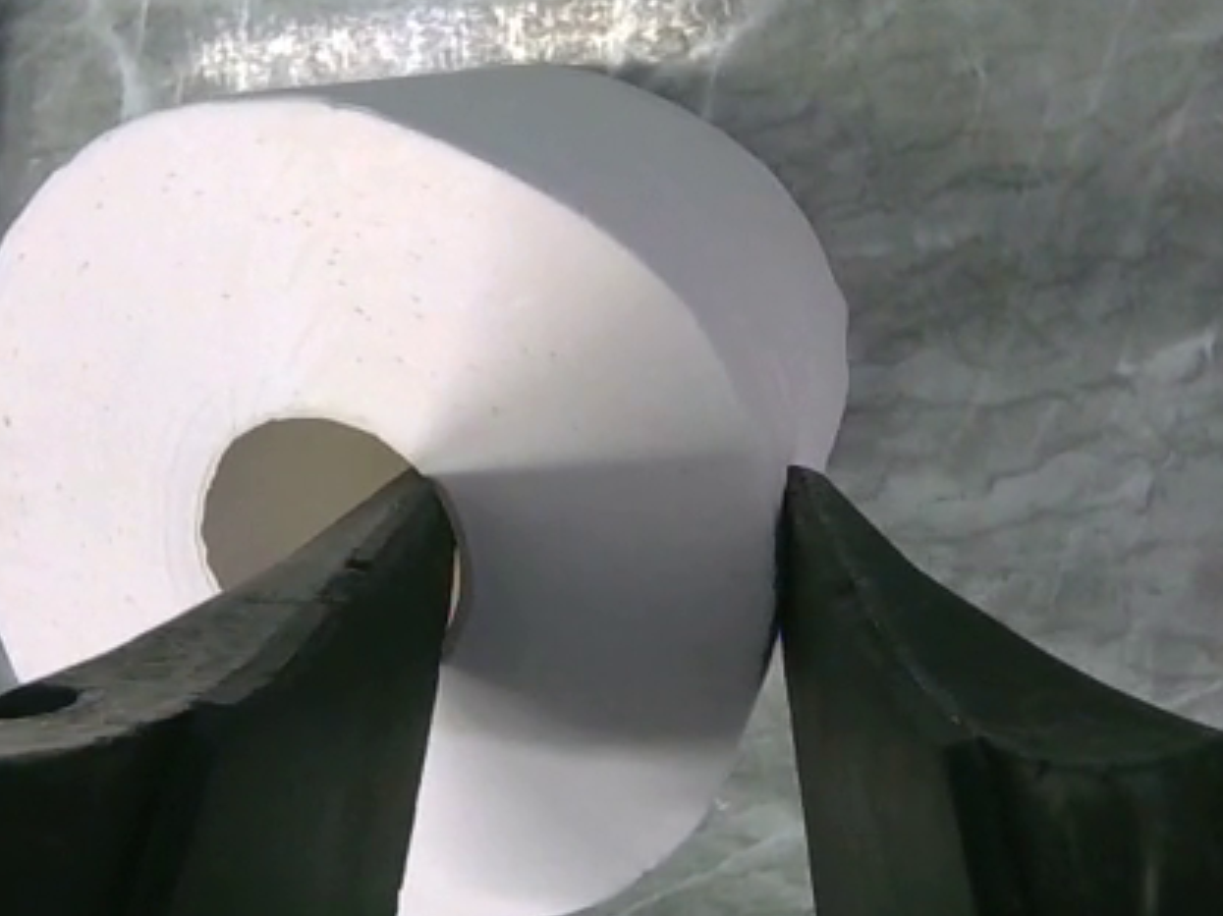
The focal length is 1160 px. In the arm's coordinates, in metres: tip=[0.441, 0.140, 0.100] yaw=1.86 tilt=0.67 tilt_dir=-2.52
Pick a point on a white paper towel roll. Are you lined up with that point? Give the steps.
White paper towel roll: at (528, 278)
Where the gripper would land if lowered vertically: (612, 497)
Error right in the picture ≈ -0.003 m
Error up in the picture ≈ 0.032 m
Picture right, in the arm's axes = (cos(yaw), sin(yaw)) = (cos(1.86), sin(1.86)) = (-0.285, 0.958)
Picture up, in the arm's axes = (-sin(yaw), cos(yaw)) = (-0.958, -0.285)
Move = error right × picture right + error up × picture up = -0.003 × (-0.285, 0.958) + 0.032 × (-0.958, -0.285) = (-0.030, -0.012) m
New position = tip + move = (0.441, 0.140) + (-0.030, -0.012) = (0.411, 0.128) m
Distance to move = √((-0.030)² + (-0.012)²) = 0.032 m
Lined up (within 0.02 m)? 0.032 ≥ 0.02, so no
